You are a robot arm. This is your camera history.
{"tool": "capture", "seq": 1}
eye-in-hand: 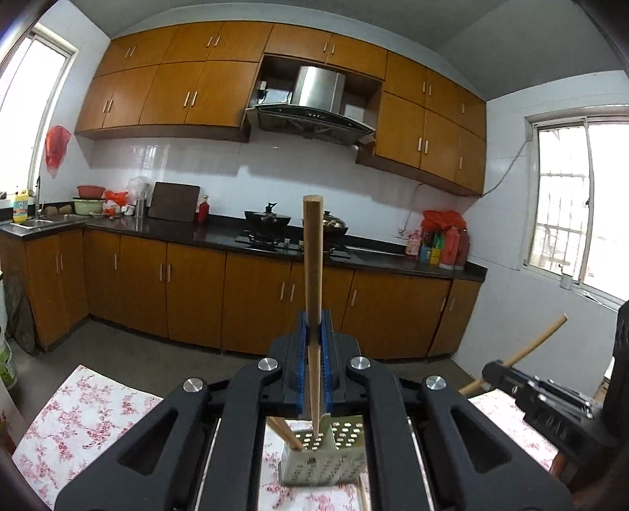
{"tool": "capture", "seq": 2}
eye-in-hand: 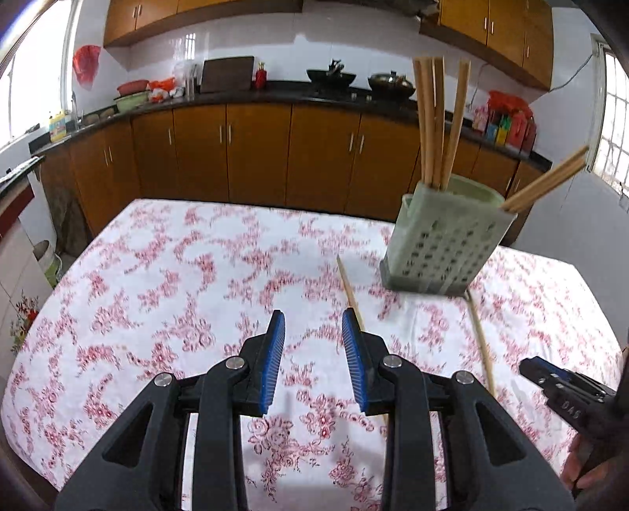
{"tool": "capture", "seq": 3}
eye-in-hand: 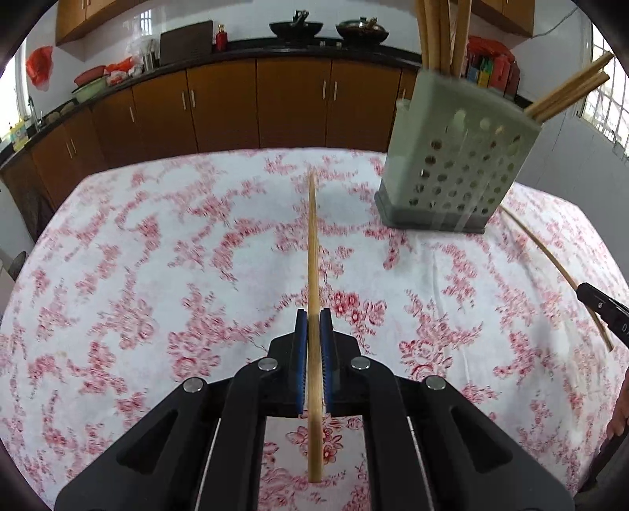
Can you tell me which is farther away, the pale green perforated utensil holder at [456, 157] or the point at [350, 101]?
The point at [350, 101]
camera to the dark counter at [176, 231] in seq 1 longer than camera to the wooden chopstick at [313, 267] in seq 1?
Yes
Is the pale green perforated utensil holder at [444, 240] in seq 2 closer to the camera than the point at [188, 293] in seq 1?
Yes
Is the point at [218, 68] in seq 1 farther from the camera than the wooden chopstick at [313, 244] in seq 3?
Yes
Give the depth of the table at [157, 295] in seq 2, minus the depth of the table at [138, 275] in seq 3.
0.08 m
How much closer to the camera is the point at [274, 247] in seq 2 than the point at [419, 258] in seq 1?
1.65 m
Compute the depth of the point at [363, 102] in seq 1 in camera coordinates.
1.79 m
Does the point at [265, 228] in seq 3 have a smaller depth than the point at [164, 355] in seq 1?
Yes
